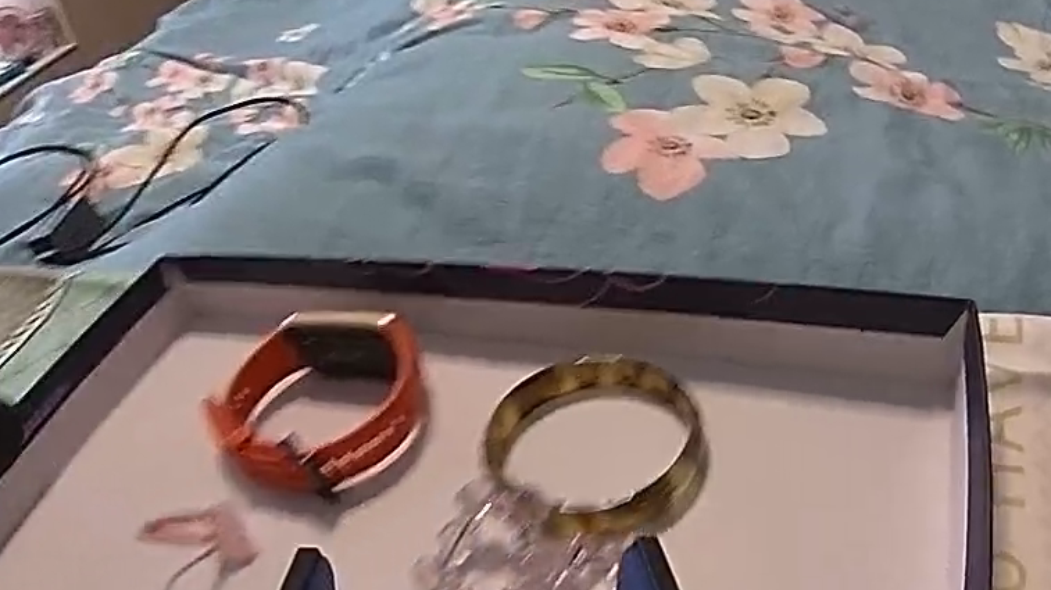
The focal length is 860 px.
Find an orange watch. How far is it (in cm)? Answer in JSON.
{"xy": [346, 347], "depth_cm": 27.8}
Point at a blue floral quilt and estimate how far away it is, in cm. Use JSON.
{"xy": [879, 22], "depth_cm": 63.7}
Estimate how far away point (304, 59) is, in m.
0.935
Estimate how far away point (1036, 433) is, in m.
0.200
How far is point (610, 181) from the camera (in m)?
0.462
